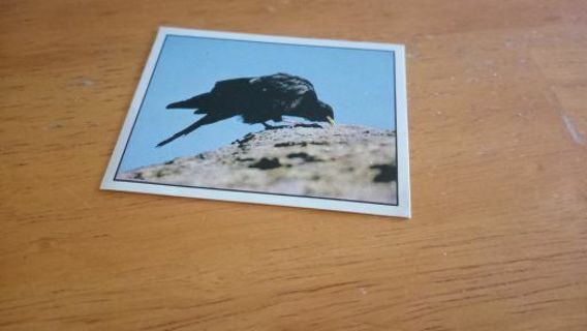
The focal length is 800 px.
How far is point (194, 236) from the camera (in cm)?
18.2
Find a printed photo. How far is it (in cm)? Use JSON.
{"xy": [268, 123], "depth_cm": 20.0}
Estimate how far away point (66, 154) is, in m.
0.194
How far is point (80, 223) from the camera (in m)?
0.183
